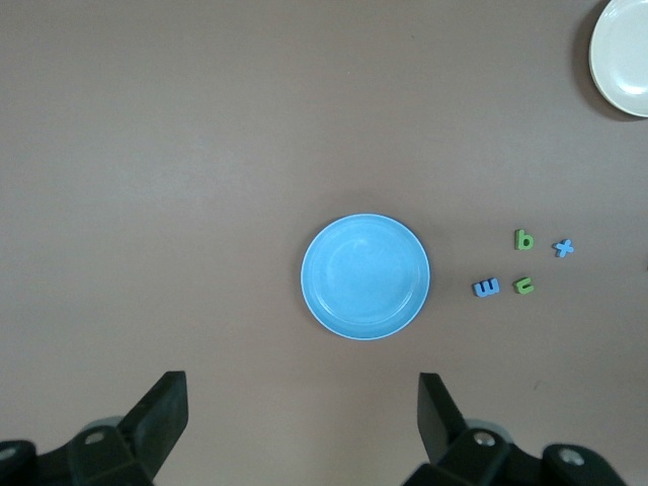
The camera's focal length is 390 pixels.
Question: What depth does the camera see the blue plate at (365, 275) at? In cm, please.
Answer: Around 62.9 cm

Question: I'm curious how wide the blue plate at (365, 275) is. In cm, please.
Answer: Around 20.0 cm

